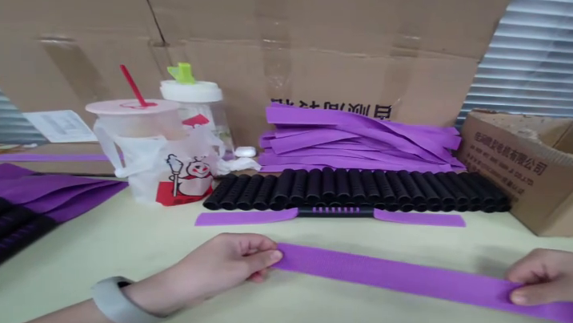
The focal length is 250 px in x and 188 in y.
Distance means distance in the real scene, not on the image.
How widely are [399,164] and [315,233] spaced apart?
0.30 meters

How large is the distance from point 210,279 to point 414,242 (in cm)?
24.6

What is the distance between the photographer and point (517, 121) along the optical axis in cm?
52.9

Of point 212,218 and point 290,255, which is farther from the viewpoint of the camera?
point 212,218

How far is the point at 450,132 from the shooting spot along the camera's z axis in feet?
1.70

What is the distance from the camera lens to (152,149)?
371 millimetres

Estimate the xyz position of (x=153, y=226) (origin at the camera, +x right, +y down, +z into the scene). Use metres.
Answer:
(-0.177, 0.119, 0.377)

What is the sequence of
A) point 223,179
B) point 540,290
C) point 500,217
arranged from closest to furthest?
1. point 540,290
2. point 500,217
3. point 223,179

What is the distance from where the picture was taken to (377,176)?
435 millimetres

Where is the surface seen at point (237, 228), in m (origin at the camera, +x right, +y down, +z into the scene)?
(-0.069, 0.125, 0.362)

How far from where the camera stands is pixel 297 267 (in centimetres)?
25.1

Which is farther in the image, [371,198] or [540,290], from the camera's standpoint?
[371,198]

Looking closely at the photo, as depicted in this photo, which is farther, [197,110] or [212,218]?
[197,110]

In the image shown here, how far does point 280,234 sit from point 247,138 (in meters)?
0.38

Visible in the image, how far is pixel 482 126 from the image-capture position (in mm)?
462

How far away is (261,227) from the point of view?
0.36 meters

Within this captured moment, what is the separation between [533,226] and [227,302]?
434mm

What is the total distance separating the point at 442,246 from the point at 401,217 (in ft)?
0.28

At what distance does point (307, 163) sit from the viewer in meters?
0.54

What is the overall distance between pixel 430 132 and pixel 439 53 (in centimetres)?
18.2

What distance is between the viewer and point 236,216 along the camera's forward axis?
0.39m

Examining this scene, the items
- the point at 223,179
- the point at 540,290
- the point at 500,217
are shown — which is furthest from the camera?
the point at 223,179

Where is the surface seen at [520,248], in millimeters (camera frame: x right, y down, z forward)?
(313, 148, 258)
